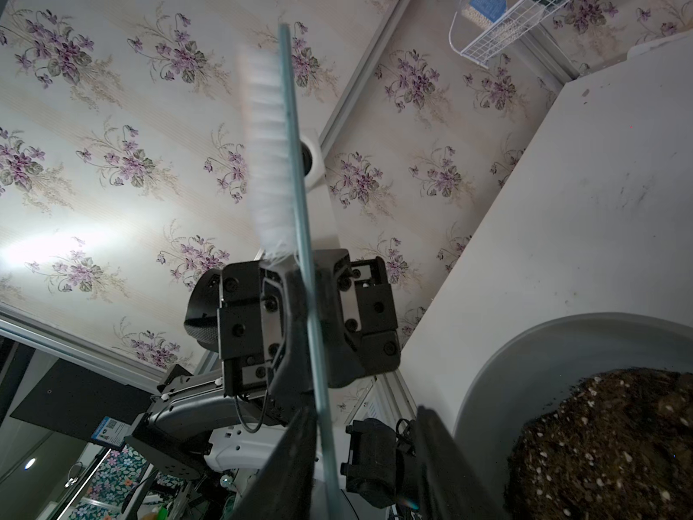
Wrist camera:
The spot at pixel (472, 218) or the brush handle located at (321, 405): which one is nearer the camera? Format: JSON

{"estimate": "brush handle located at (321, 405)"}

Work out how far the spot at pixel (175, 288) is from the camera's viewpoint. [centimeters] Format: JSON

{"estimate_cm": 64.2}

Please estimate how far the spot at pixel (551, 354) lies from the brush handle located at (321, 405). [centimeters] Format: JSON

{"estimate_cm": 20.8}

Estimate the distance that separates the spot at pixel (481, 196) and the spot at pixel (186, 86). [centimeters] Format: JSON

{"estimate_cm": 66.8}

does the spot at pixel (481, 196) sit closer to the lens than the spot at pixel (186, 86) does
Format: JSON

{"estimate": false}

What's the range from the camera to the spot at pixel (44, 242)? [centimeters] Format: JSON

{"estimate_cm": 58.9}

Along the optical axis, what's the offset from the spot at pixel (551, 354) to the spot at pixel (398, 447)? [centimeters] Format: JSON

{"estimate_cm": 20.5}

